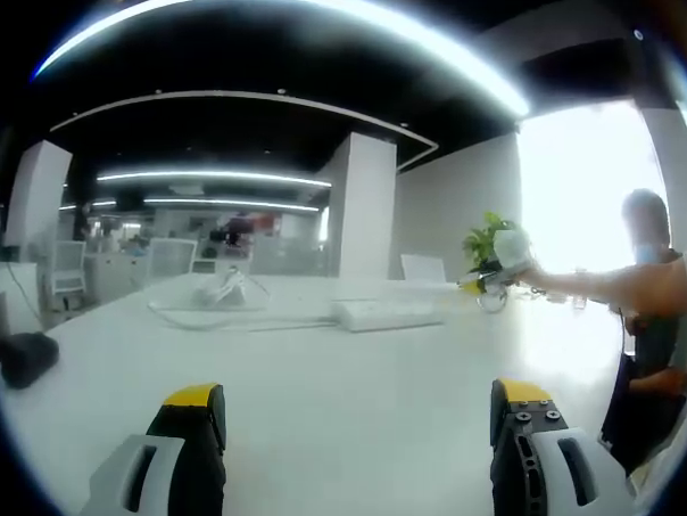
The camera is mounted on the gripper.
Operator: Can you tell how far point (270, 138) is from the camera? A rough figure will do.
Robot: about 10 feet
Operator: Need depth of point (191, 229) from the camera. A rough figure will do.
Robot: about 12 feet
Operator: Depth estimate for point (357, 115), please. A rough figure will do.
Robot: about 8 feet
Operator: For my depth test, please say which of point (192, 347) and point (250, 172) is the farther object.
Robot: point (250, 172)
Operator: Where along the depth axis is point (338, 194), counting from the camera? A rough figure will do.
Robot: about 10 feet
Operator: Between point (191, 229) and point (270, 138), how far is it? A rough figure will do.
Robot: about 7 feet
